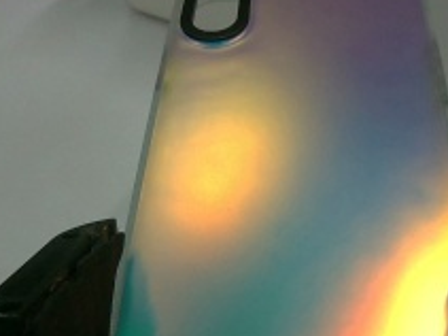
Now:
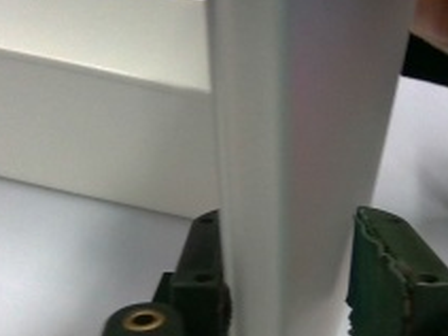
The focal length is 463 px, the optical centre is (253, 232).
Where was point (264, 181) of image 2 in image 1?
moved
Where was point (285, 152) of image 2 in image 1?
moved
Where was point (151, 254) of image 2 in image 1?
hidden
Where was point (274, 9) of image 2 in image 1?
moved
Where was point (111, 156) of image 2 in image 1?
hidden
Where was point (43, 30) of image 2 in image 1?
out of view
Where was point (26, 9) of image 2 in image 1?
out of view
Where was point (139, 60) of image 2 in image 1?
out of view
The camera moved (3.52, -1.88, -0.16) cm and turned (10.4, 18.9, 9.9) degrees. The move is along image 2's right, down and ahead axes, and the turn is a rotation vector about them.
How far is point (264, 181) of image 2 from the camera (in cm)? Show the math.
In image 1: it moved, so can't triangulate
Depth by eye ~ 7.4 cm
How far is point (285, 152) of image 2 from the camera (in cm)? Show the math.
In image 1: it moved, so can't triangulate
Depth by eye ~ 7.2 cm
